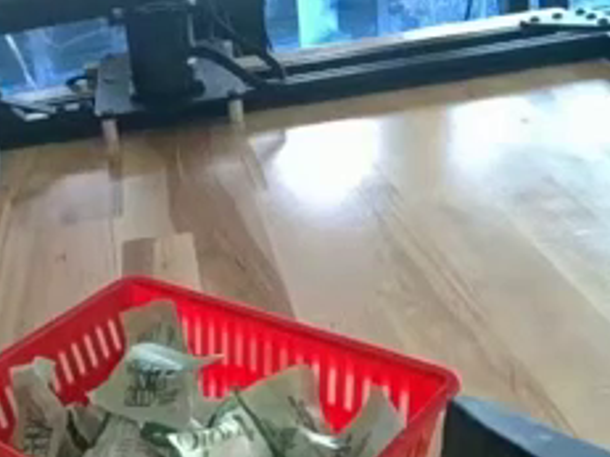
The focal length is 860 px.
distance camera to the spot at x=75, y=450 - 302 millimeters
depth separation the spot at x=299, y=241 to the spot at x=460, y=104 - 200 millimeters
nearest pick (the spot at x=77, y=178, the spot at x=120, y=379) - The spot at x=120, y=379
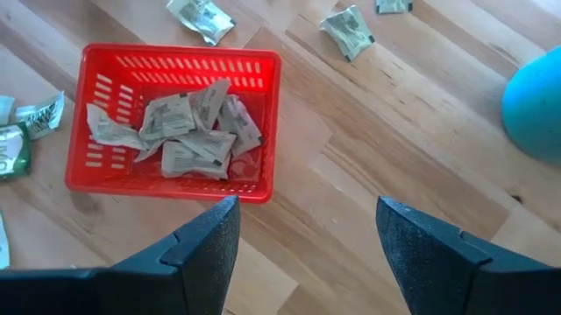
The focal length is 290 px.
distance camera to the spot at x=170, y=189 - 217 millimeters
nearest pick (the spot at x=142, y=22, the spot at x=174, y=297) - The spot at x=174, y=297
